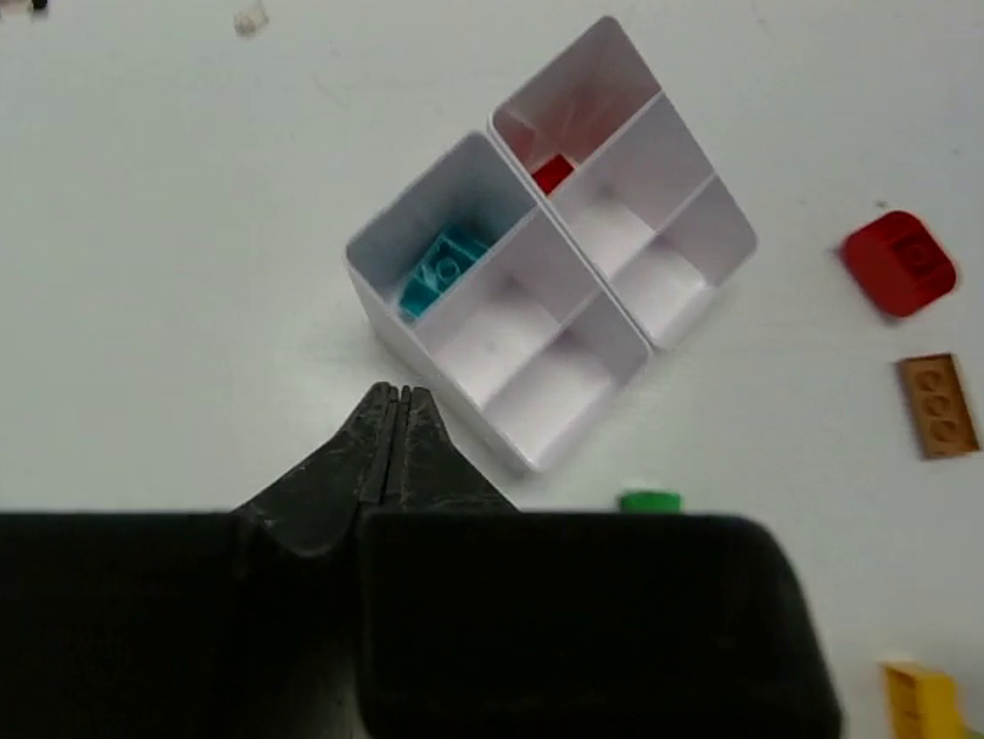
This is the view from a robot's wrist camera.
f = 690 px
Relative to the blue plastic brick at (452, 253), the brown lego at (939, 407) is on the right in the image.
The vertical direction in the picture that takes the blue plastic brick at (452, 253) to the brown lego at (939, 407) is down.
